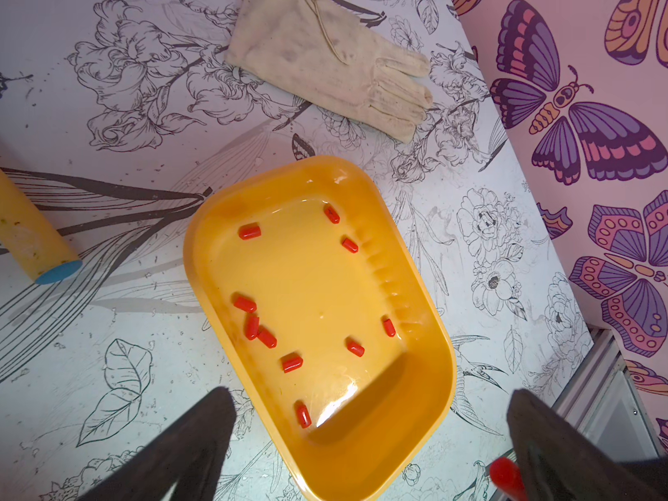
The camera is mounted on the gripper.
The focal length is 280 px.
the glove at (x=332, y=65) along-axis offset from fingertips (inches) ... 12.9
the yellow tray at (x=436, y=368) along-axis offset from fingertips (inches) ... 5.6
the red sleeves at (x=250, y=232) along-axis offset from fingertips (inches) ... 6.8
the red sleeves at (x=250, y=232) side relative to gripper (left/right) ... left
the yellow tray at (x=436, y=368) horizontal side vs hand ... right
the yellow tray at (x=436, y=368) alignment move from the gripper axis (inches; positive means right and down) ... [2.6, 5.8]
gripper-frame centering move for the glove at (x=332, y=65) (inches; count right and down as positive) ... [-1.9, -4.6]
